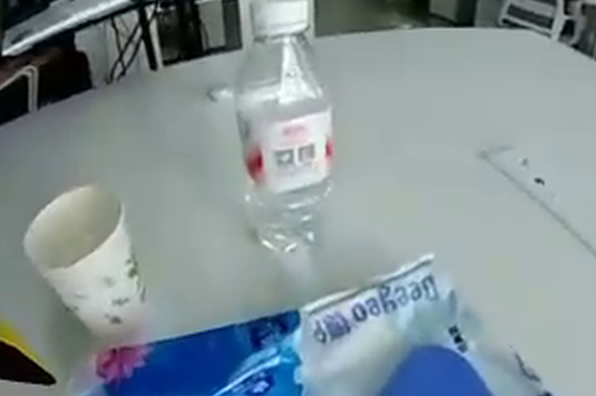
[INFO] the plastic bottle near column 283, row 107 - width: 5.2 centimeters
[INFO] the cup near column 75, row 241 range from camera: 24.5 centimeters
